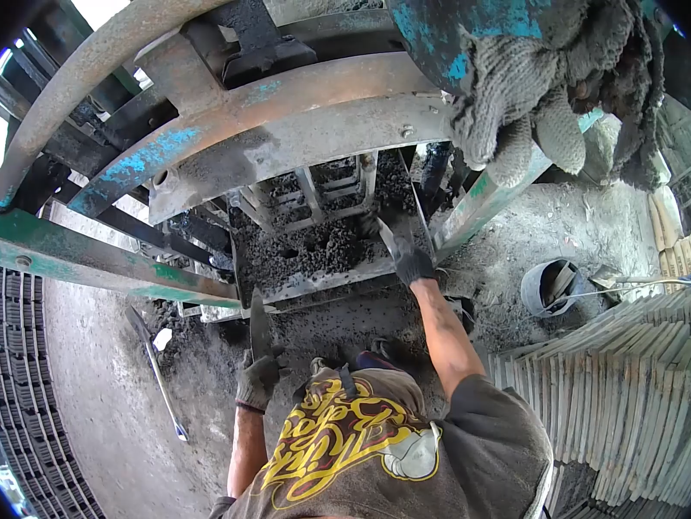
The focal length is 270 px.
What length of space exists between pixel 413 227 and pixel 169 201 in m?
0.638

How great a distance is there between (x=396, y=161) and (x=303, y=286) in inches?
18.18

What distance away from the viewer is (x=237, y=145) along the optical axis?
333mm

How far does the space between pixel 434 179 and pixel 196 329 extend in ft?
4.750

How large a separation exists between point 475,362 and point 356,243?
0.468 m

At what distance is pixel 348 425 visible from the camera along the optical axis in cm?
31.7

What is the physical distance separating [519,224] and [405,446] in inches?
60.81

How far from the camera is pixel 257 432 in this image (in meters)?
0.439

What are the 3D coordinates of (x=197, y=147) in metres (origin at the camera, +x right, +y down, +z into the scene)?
(-0.201, -0.155, 0.299)

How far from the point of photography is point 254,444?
0.410 m

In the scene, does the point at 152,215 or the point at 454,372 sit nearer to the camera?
the point at 152,215

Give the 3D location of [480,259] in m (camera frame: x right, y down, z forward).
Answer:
(0.742, -0.009, 1.334)

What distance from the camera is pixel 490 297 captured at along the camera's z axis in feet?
4.051

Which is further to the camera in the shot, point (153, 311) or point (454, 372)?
point (153, 311)

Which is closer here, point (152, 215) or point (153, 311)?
point (152, 215)

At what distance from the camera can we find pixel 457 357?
0.414 meters

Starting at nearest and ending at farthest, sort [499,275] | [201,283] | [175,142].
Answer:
1. [175,142]
2. [201,283]
3. [499,275]

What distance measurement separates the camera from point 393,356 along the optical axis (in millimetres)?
1221

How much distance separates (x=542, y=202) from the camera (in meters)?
1.357

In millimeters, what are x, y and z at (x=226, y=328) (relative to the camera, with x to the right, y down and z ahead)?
(-698, 395, 1407)

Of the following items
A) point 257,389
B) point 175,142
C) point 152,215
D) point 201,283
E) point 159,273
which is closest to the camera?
point 175,142

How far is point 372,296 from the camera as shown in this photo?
54.10 inches

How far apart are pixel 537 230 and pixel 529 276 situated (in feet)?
1.251
